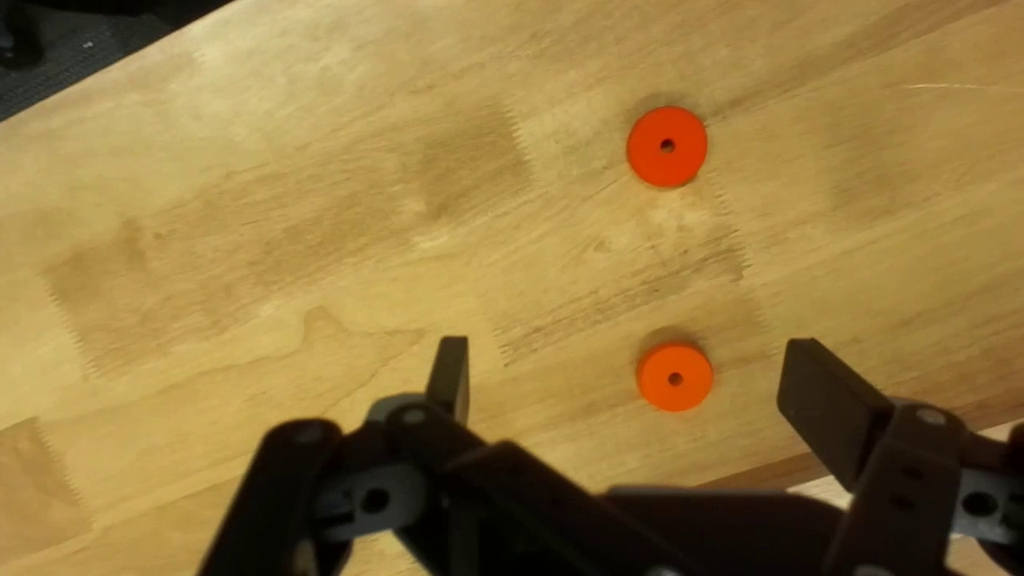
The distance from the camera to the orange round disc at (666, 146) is 11 inches.
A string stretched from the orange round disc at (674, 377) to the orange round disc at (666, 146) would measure 4 inches.
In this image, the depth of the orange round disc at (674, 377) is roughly 12 inches.
